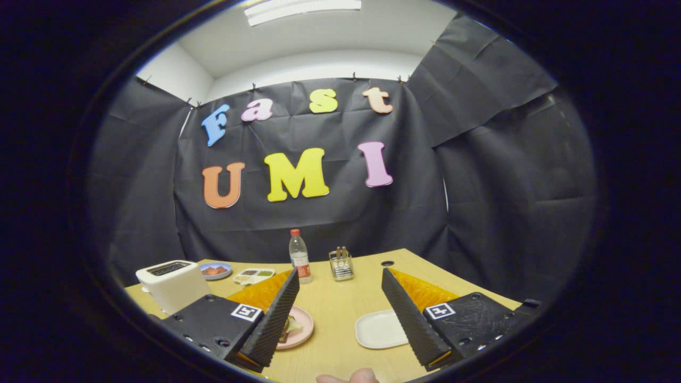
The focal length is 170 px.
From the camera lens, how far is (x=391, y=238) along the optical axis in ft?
3.185

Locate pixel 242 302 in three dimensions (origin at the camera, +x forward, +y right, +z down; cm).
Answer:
(7.2, -6.7, 8.1)

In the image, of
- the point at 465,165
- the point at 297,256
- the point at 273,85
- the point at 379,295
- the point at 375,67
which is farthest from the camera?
the point at 375,67

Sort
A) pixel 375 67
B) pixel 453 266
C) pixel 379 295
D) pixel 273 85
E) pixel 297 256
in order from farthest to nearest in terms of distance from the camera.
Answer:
pixel 375 67 → pixel 273 85 → pixel 453 266 → pixel 297 256 → pixel 379 295

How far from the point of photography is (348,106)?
103.0cm

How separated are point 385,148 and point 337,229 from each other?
24.56 inches

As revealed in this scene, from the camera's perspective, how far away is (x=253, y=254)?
833 mm

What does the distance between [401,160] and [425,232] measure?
528 mm

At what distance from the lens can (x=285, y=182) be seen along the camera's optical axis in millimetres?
939

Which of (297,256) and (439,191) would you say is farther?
(439,191)

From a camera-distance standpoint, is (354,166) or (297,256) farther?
(354,166)

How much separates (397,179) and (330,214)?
1.533 ft

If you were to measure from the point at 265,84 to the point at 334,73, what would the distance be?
58.0 centimetres

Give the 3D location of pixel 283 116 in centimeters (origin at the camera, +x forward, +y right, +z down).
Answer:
(97.8, -41.2, -59.6)

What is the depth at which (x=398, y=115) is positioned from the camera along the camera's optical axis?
1.017 meters

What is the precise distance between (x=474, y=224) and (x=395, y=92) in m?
1.173

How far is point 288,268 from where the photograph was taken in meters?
0.663

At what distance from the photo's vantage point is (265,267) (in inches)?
26.48

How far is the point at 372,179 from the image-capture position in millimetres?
983

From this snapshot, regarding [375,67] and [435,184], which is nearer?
[435,184]

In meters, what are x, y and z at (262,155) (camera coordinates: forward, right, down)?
(0.938, -0.513, -0.275)

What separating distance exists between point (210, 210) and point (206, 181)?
0.740 feet

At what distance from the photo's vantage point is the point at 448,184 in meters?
0.906
